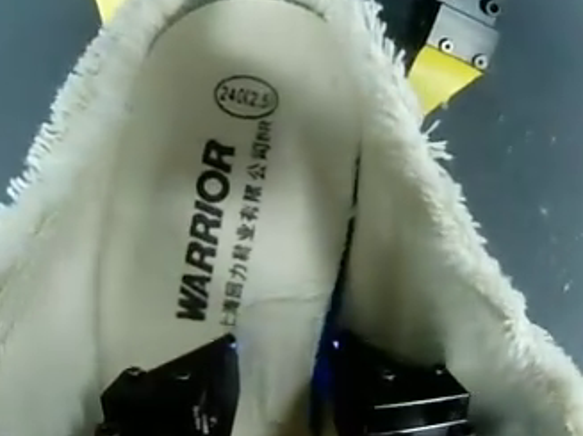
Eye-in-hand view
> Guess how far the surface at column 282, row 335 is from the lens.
105 mm
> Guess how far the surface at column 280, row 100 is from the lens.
102 mm
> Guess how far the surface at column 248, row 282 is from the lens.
105 mm
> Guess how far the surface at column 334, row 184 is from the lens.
103 mm
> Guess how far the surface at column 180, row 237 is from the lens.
101 mm
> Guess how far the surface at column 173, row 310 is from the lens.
101 mm
